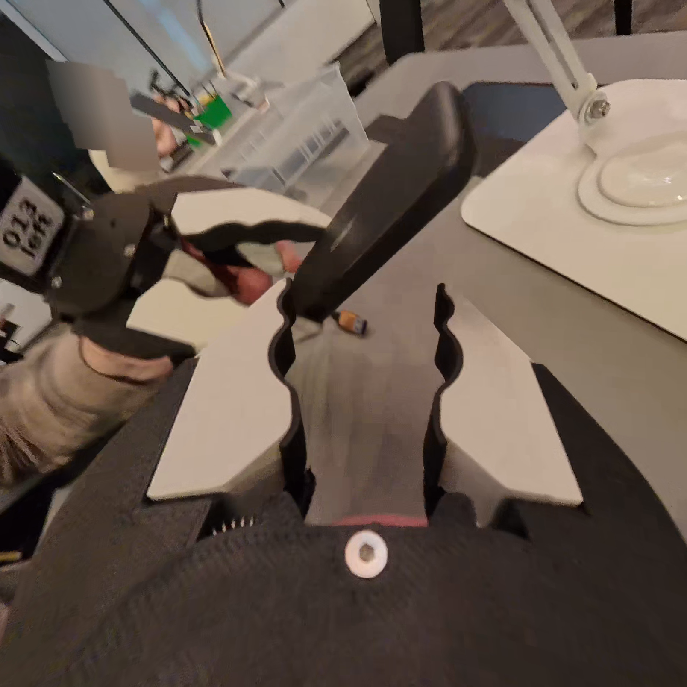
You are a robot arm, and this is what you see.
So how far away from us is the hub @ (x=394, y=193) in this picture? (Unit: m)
0.105 m
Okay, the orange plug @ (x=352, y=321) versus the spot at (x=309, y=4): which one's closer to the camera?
The orange plug @ (x=352, y=321)
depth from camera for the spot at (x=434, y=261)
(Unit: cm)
27.1 cm
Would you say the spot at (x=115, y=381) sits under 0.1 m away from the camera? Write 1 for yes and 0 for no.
0
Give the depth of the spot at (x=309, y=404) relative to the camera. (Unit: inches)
10.7 in
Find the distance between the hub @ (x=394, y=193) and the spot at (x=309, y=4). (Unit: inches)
216.7 in
